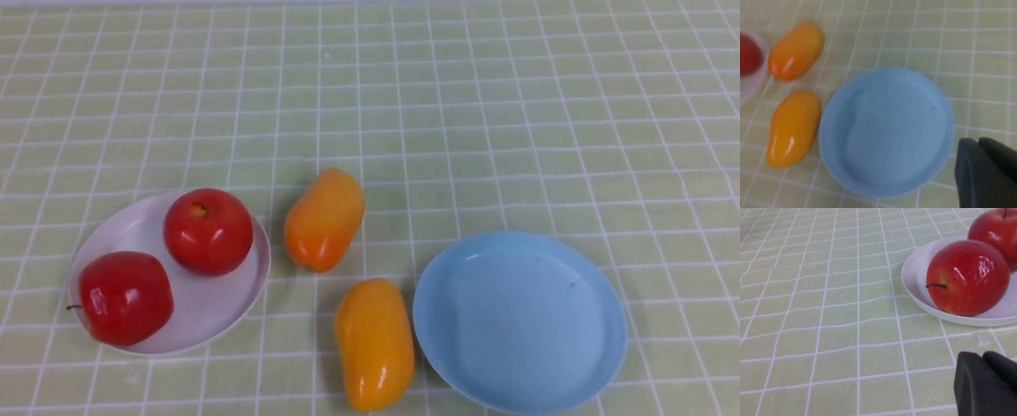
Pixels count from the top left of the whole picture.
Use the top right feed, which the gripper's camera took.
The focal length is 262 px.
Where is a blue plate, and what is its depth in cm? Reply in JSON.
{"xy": [887, 130], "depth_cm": 38.5}
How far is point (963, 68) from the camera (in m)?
0.395
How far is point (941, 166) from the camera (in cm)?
33.5
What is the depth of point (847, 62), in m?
0.460
